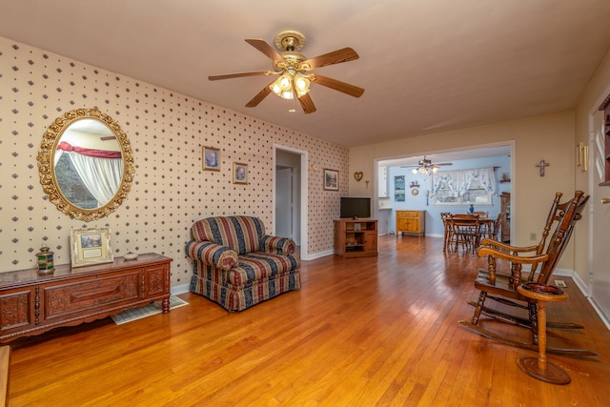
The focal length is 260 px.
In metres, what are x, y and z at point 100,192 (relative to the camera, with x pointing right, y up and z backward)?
(-2.07, 0.12, -2.67)

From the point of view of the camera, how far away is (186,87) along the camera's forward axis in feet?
10.1

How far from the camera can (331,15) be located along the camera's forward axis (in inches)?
73.4

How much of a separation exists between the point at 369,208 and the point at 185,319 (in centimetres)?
421

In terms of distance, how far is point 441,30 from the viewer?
204 centimetres

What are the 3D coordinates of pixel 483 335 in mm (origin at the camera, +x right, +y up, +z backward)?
(1455, -1071, -2154)

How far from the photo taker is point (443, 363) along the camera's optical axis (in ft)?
5.97

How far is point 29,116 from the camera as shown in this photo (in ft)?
7.48

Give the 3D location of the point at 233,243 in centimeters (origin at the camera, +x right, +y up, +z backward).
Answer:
(-90, -50, -332)

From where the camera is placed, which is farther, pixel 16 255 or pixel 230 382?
pixel 16 255

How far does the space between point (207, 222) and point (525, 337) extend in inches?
131

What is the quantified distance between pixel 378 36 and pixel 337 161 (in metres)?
3.89

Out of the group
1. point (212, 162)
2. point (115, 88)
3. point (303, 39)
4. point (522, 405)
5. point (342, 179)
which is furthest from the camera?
point (342, 179)

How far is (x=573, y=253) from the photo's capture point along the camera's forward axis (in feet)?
12.5

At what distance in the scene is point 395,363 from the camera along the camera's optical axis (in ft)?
5.99

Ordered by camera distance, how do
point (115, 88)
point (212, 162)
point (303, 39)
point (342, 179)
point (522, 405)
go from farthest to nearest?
point (342, 179) → point (212, 162) → point (115, 88) → point (303, 39) → point (522, 405)

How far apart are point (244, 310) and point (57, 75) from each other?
111 inches

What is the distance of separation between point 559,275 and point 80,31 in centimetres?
630

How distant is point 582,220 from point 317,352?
400 cm

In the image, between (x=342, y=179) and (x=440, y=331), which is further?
(x=342, y=179)

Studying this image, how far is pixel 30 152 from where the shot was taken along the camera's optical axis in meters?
2.29

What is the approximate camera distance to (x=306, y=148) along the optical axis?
5.14m

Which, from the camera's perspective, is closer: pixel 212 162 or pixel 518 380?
pixel 518 380
